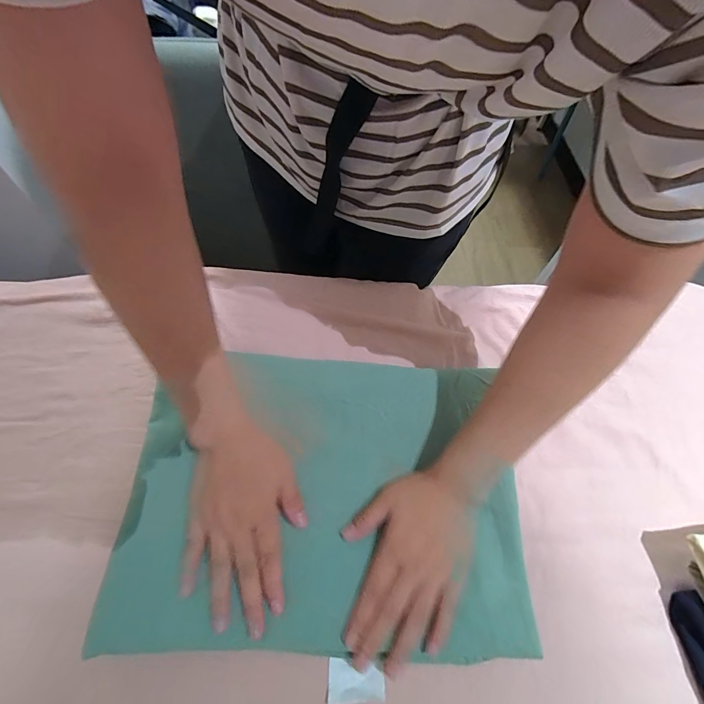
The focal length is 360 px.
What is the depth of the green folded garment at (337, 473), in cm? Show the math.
Edge pixels: (81, 654), (543, 654)
Actual size ≈ 45.0 cm
Size in the image = 543 − 81 = 462 px
Depth = focal length × actual size ÷ size in the image = 360 × 45.0 ÷ 462 = 35.1 cm
